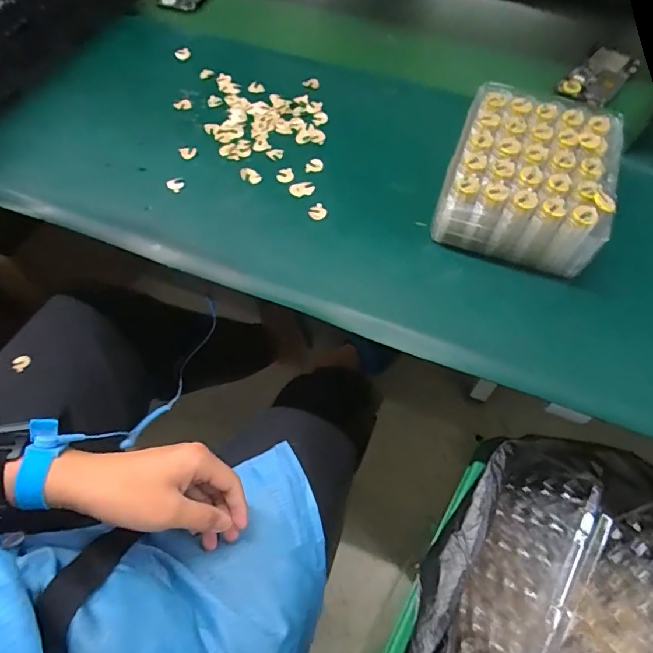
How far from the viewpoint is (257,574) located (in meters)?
0.455

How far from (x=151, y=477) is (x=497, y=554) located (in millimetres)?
350

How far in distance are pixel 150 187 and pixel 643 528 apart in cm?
62.1

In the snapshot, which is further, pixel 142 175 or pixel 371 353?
pixel 371 353

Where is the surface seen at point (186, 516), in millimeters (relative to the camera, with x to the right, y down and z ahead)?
(-115, 156, 377)

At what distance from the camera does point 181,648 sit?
14.07 inches

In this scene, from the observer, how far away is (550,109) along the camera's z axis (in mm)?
467

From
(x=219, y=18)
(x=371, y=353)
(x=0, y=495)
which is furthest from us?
(x=371, y=353)

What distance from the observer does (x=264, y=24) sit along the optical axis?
2.505 ft

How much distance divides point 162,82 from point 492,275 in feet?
1.590

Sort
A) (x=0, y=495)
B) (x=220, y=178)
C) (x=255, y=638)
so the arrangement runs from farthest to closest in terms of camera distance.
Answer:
(x=220, y=178) > (x=255, y=638) > (x=0, y=495)

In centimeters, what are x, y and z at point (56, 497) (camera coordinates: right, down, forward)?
(-20.6, 13.0, 35.3)

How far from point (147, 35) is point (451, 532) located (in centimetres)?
72.9

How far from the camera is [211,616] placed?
1.334 feet

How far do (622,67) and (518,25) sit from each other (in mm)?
224

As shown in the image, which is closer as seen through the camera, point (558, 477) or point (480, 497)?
point (480, 497)

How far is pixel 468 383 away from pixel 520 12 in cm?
74.4

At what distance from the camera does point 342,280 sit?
0.439m

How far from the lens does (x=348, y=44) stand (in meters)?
0.796

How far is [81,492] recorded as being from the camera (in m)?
0.354

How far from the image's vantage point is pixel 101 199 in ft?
1.682

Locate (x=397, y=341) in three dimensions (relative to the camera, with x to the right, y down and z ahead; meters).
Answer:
(0.065, 0.014, 0.417)

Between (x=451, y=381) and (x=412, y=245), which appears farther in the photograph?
(x=451, y=381)
